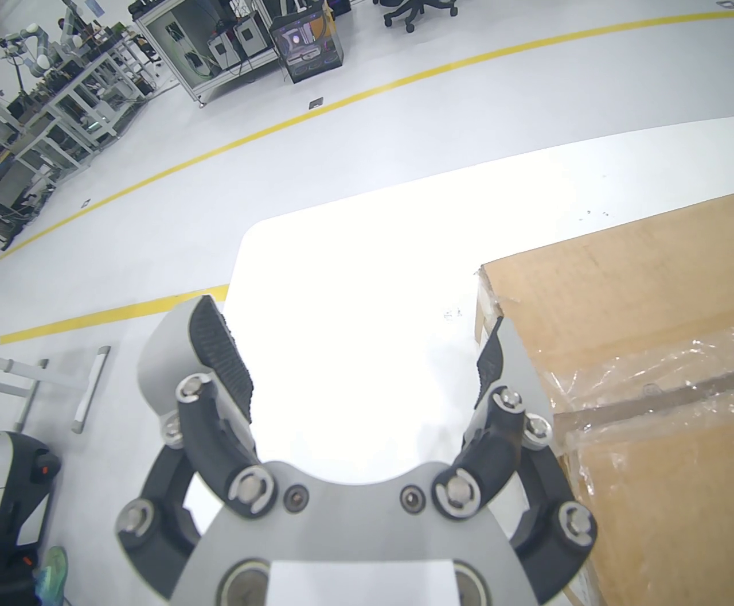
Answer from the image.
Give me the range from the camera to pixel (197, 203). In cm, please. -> Estimated at 187 centimeters.
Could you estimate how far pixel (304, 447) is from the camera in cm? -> Estimated at 36 centimeters.
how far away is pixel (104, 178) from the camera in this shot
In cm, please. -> 274 centimeters, roughly.
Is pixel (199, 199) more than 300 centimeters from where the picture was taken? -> No.
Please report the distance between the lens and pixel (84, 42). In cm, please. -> 305 centimeters or so.
